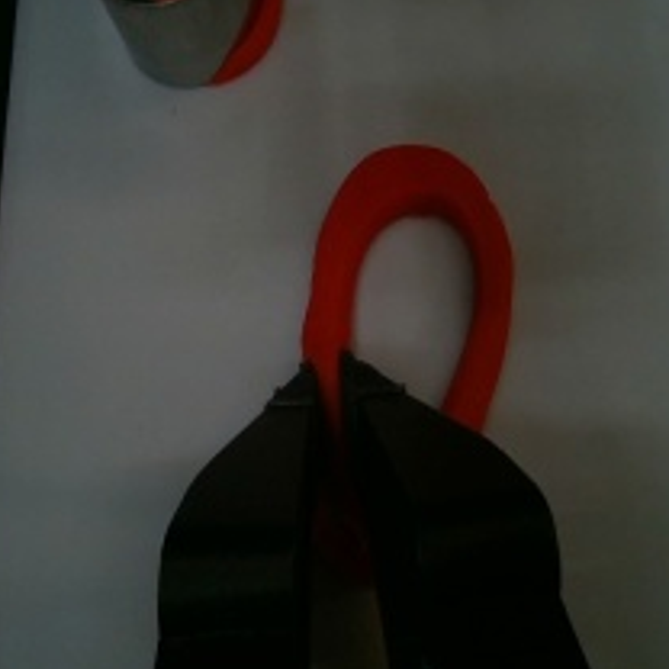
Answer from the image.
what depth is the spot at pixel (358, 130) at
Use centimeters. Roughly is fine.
approx. 16 centimetres
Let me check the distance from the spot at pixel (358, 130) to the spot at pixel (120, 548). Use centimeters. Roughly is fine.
approx. 12 centimetres
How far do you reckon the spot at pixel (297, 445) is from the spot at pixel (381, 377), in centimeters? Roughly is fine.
approx. 4 centimetres
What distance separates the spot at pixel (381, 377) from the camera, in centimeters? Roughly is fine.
approx. 13 centimetres
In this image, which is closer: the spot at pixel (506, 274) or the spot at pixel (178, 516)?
the spot at pixel (178, 516)
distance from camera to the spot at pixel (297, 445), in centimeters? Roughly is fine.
approx. 10 centimetres
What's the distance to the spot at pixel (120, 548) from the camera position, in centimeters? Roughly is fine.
approx. 14 centimetres
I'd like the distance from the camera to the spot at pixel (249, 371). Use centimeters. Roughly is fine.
approx. 15 centimetres
